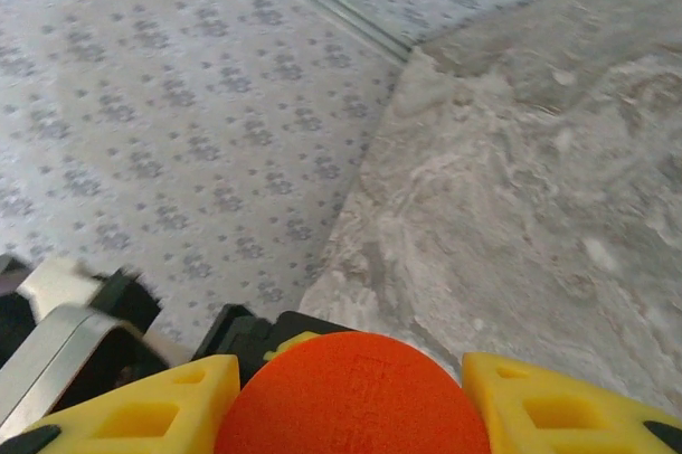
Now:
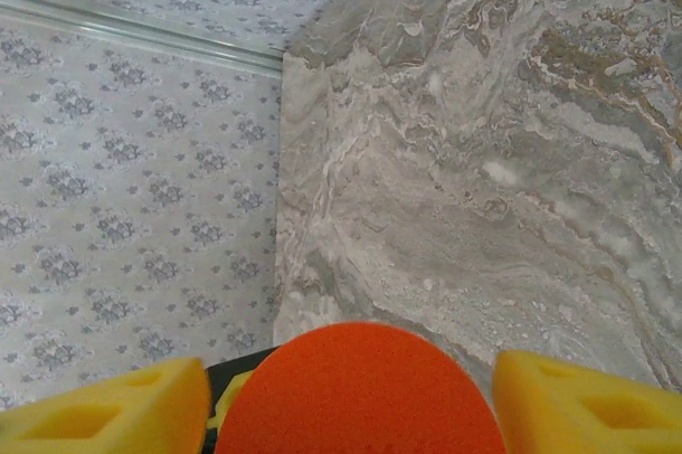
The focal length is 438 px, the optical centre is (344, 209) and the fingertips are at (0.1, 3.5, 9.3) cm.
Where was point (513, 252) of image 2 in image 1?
[582, 334]
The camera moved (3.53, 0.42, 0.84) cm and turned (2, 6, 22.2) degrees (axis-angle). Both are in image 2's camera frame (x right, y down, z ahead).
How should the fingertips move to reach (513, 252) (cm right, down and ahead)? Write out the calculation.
In image 1: (582, 334)
Lens distortion: small
Corrected for the turn = (582, 334) rotated by (-2, -6, -22.2) degrees = (558, 257)
Disparity in x = 558 − 513 = 45 px
Pixels from centre = 558 − 344 = 214 px
Depth = (focal length × move right − pixels from centre × move ahead) / disparity = (438 × 3.53 − 214 × 0.84) / 45 = (1546.14 − 179.76) / 45 = 1366.38 / 45 = 30.4 cm
Right of the camera = (x − centre x) × depth / focal length = (513 − 344) × 30.4 / 438 = 11.7 cm
Down from the camera = (y − centre y) × depth / focal length = (252 − 209) × 30.4 / 438 = 3.0 cm
From the fingertips = (right, down, depth) − fingertips = (11.7, 3.0, 30.4) − (0.1, 3.5, 9.3) = (11.6, -0.5, 21.1) cm
Between the fingers? no
